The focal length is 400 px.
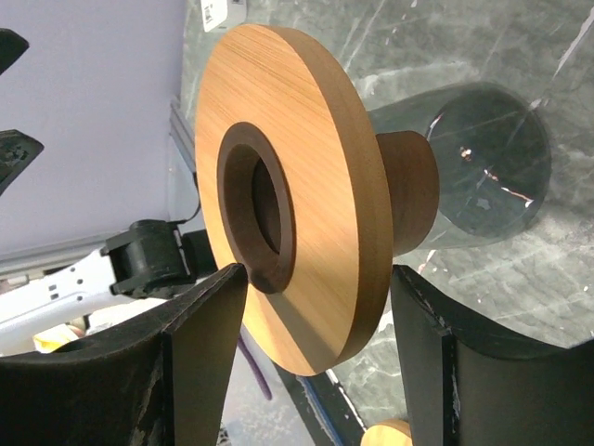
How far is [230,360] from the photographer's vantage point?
13.0cm

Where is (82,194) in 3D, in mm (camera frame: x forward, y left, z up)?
(740, 374, 50)

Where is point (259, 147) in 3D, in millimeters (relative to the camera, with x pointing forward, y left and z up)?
(132, 12, 24)

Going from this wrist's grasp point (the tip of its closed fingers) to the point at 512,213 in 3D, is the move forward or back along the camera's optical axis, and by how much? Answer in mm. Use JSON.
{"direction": "forward", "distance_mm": 58}

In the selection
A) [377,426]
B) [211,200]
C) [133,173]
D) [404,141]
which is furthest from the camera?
[133,173]

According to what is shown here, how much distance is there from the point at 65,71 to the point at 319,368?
2.025ft

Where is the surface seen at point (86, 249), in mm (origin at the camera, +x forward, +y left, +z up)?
(805, 399, -50)

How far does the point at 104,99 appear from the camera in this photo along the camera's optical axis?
639mm

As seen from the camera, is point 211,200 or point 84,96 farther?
point 84,96

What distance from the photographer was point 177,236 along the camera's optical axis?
51.0 cm

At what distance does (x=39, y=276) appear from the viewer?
77.3 cm

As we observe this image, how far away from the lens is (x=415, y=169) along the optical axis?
0.488 ft

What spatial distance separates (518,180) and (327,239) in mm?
142

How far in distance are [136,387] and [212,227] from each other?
123 mm

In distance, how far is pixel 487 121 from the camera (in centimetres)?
20.9

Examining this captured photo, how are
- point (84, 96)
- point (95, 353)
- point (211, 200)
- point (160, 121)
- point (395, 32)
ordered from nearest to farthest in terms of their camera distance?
point (95, 353)
point (211, 200)
point (395, 32)
point (84, 96)
point (160, 121)

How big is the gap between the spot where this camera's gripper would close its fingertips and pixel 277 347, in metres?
0.033

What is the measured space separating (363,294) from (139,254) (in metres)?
0.409

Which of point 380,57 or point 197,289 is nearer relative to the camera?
point 197,289

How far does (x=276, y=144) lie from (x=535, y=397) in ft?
0.317

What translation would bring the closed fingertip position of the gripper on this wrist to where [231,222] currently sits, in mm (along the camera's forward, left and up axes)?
(19, 35, 18)

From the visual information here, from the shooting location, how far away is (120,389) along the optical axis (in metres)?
0.065

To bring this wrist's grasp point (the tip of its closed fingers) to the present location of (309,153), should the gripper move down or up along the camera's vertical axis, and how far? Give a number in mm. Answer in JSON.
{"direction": "up", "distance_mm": 37}

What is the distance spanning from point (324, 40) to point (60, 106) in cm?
46.9

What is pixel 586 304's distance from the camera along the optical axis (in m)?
0.183

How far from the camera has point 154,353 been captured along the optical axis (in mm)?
78
